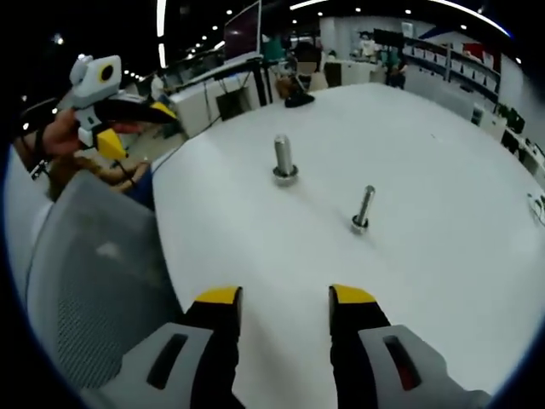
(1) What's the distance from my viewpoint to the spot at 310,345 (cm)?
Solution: 12 centimetres
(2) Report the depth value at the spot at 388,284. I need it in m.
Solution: 0.14 metres
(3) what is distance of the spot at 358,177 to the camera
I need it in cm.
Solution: 24 centimetres
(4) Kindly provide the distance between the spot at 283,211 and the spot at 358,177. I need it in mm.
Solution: 121 millimetres
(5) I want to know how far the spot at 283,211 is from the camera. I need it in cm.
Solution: 22 centimetres
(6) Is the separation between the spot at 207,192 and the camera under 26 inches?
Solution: yes
